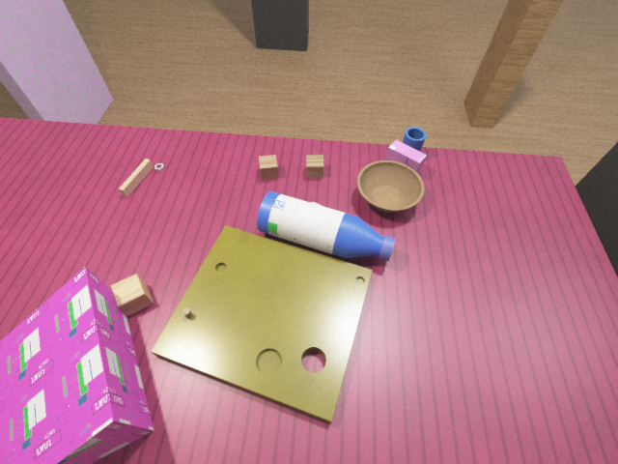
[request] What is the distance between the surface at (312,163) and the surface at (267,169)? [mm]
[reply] about 66 mm
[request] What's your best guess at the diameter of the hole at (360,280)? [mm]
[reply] about 11 mm
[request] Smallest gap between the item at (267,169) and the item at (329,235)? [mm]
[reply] about 58 mm
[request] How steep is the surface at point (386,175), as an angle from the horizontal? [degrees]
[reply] about 44 degrees
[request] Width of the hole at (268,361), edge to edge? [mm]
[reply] about 27 mm
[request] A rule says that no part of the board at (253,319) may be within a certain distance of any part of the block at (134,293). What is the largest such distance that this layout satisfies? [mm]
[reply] about 35 mm
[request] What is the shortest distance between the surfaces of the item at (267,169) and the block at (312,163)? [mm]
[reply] about 43 mm
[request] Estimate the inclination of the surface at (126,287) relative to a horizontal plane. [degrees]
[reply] about 0 degrees
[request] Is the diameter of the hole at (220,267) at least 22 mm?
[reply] nope
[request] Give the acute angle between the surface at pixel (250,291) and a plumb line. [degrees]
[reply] about 90 degrees
